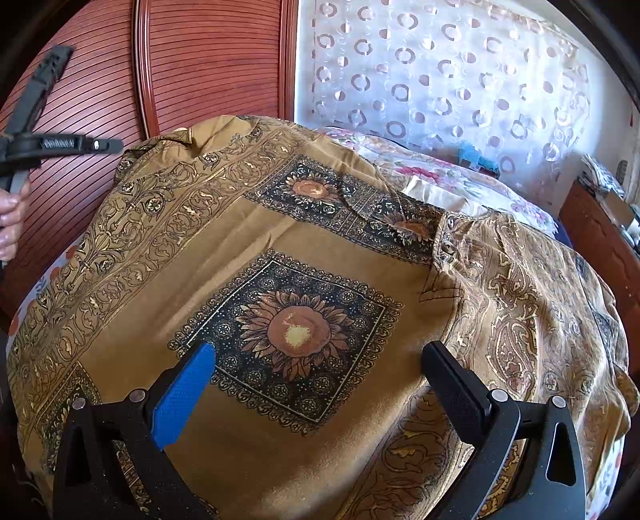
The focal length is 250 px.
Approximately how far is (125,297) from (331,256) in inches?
7.02

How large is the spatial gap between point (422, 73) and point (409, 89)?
168 millimetres

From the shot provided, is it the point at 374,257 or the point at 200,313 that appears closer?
the point at 200,313

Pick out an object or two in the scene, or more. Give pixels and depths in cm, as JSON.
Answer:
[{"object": "brown-gold shirt", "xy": [239, 256], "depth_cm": 19.0}, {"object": "patterned curtain", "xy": [440, 80], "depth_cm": 116.8}]

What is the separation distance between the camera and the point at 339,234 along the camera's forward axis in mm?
221

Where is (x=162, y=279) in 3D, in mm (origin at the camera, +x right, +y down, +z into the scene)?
(-128, 6, 172)

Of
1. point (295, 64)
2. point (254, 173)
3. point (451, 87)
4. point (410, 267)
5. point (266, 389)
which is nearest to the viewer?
point (266, 389)

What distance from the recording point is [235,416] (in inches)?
4.39

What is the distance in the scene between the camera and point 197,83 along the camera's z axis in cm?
56.6

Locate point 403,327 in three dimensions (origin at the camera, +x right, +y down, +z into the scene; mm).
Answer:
(54, 36, 151)

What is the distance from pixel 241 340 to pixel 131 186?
0.222 m

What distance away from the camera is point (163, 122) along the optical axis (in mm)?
544

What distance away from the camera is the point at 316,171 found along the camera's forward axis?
11.06 inches

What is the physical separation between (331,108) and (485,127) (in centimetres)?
120.5

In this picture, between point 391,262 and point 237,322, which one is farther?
point 391,262

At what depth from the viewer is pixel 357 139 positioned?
1072mm

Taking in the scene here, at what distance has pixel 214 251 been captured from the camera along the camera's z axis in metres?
0.192

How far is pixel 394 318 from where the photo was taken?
0.519 ft
